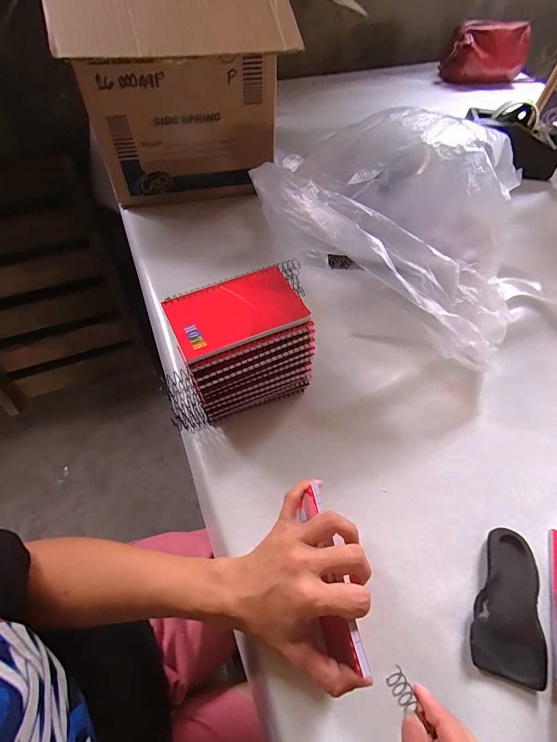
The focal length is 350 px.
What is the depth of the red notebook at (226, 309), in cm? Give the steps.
Opposite edges: (174, 336), (295, 292)
Physical size ≈ 13.0 cm
Apparent size = √((295 − 174)² + (336 − 292)²) = 129 px
Depth = focal length × physical size ÷ apparent size = 350 × 13.0 ÷ 129 = 35.3 cm
